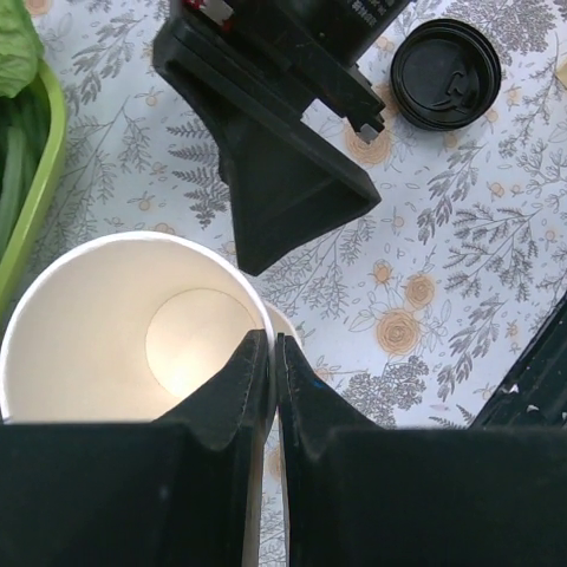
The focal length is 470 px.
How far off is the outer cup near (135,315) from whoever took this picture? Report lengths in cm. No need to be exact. Its depth is about 19 centimeters.
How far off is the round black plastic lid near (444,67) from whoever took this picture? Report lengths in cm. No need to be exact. Its depth is about 40 centimeters.
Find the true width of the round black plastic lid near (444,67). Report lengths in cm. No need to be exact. Just about 10 centimeters.
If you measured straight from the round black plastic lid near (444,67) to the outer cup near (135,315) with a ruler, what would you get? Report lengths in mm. I'd say 356 millimeters.
